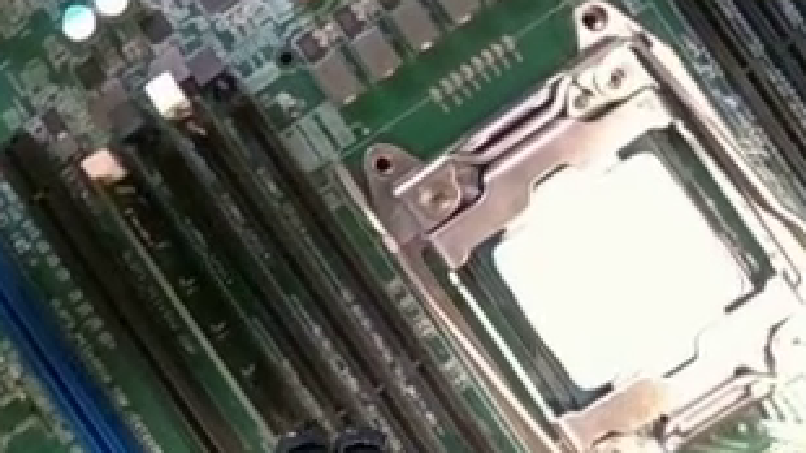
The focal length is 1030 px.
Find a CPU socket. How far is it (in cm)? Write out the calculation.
Pixel: (630, 287)
Edge pixels: (502, 113), (726, 417)
Size in the image = √((726 − 502)² + (417 − 113)²) = 378 px
Real size ≈ 8.2 cm
Depth = focal length × real size / size in the image = 1030 × 8.2 / 378 = 22.3 cm
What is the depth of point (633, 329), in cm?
22.2
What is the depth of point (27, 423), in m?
0.244
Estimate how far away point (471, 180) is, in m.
0.227
